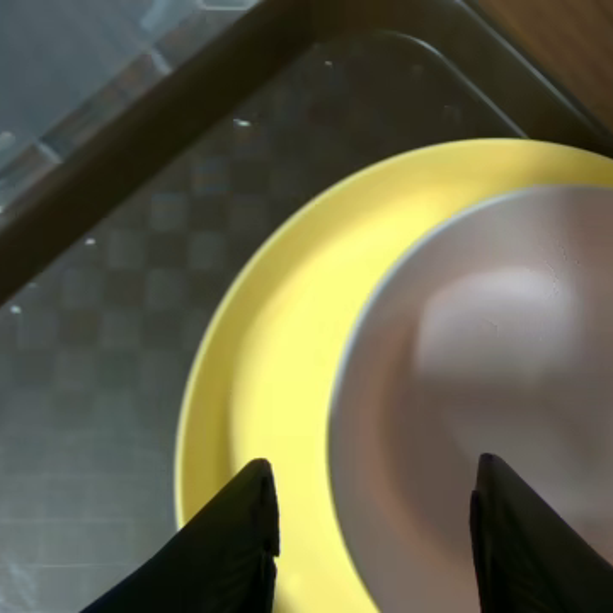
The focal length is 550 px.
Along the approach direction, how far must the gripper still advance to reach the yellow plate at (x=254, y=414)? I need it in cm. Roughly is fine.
~6 centimeters
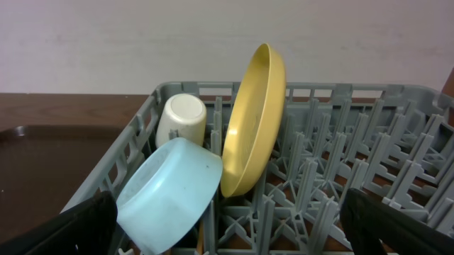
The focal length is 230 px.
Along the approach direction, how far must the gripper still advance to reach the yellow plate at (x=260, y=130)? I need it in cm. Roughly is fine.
~10 centimeters
